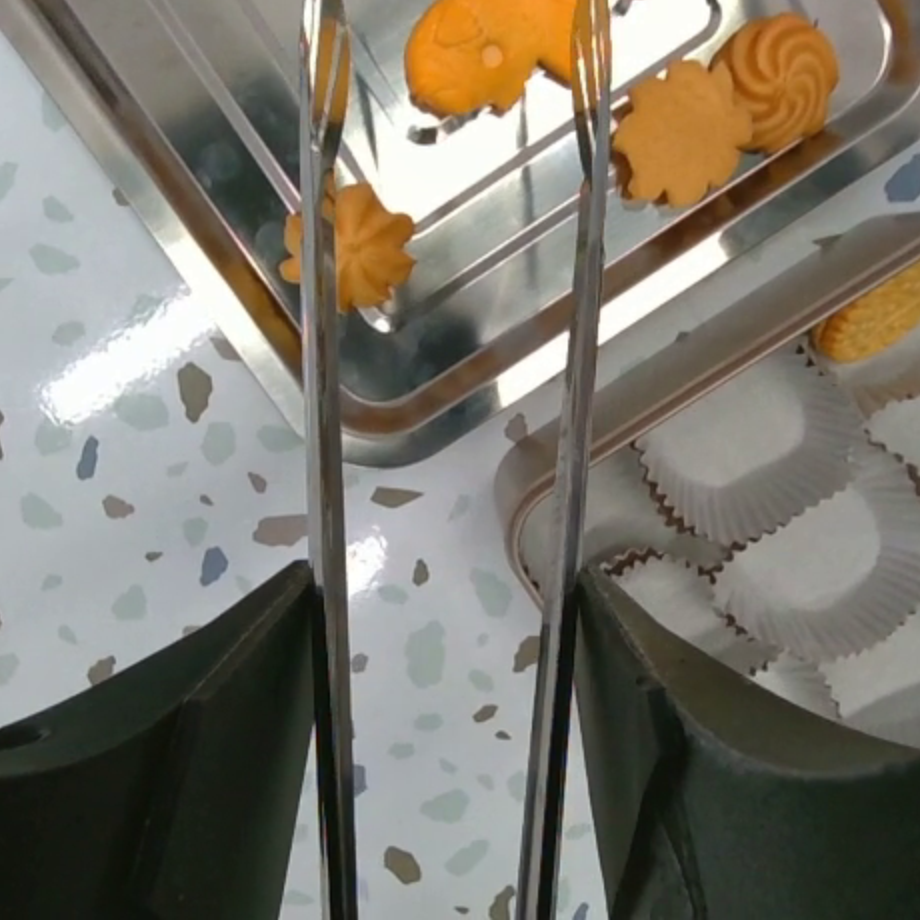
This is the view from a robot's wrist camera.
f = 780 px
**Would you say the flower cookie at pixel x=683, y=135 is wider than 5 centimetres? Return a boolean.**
false

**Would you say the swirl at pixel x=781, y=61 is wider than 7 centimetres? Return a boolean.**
false

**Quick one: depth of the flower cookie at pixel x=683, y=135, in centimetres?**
The camera is 24.6 centimetres from the flower cookie at pixel x=683, y=135.

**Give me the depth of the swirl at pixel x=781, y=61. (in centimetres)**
Somewhere near 24.4 centimetres.

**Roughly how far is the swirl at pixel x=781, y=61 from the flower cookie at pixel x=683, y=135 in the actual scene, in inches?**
About 1.5 inches apart.

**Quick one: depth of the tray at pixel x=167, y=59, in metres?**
The camera is 0.246 metres from the tray at pixel x=167, y=59.

